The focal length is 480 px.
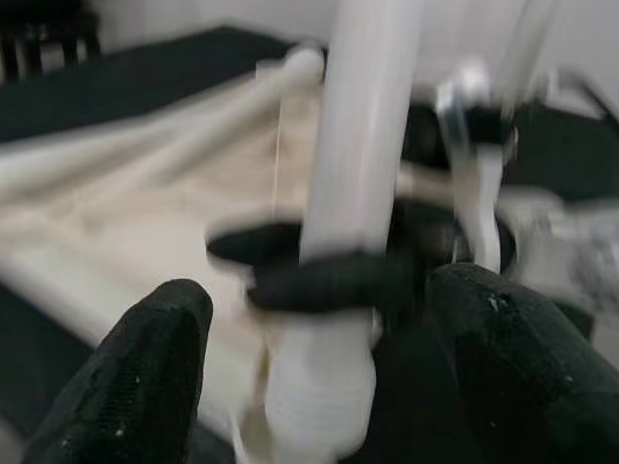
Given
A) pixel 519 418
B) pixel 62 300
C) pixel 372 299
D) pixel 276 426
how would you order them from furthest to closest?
pixel 62 300 → pixel 276 426 → pixel 372 299 → pixel 519 418

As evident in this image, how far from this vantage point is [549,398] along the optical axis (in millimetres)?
62

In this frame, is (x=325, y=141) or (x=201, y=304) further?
(x=325, y=141)

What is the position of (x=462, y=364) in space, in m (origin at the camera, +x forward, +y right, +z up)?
(0.082, 0.026, -0.023)

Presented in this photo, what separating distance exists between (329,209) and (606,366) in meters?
0.117

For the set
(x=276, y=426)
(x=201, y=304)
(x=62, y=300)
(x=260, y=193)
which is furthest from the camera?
(x=260, y=193)

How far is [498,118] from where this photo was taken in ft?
0.618

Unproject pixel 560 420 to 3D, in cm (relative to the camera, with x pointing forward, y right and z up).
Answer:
(6.0, 3.1, -2.4)

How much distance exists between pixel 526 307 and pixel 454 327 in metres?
0.014

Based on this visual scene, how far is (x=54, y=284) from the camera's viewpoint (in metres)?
0.324

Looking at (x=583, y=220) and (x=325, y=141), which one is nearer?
(x=325, y=141)

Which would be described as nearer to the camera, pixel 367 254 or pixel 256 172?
pixel 367 254

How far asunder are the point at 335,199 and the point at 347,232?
12mm

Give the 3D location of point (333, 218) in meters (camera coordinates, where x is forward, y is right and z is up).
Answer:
(0.173, 0.009, 0.005)

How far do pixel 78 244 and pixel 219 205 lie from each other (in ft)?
0.403

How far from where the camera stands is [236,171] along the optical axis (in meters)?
0.471

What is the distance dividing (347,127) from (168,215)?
0.281m

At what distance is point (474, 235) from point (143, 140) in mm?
363

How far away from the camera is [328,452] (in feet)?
0.681

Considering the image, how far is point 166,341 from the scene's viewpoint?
7.5 cm

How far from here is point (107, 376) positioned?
6.5 centimetres

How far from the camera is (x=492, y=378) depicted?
73 mm

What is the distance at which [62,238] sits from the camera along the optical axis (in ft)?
1.186
